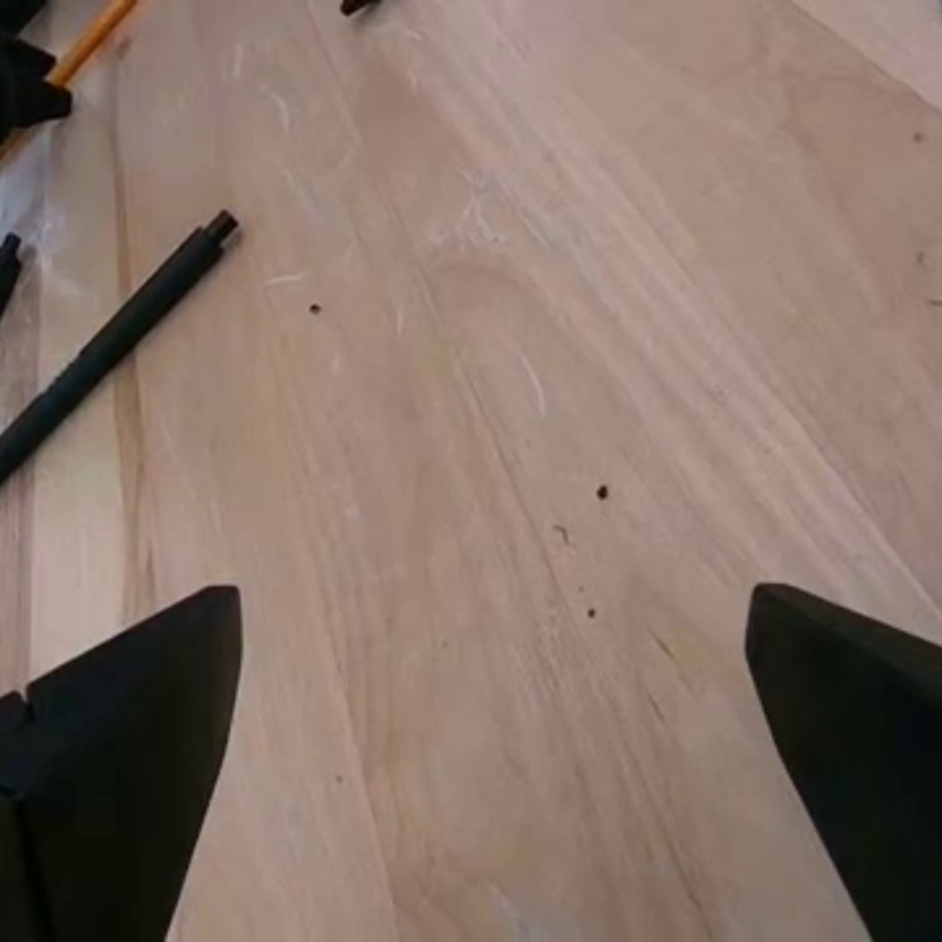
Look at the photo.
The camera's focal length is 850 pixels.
<question>How far to the side of the end effector does the pencil at <69, 64> lie? Round it.</question>
<answer>Left: 18 centimeters</answer>
<question>How far should the end effector advance along its axis to be level with the pencil at <69, 64>? Round it.</question>
<answer>35 centimeters</answer>
<question>How far is the pencil at <69, 64> displaced vertically from the end effector's aim, in the end effector frame? Round it.</question>
<answer>Up: 10 centimeters</answer>
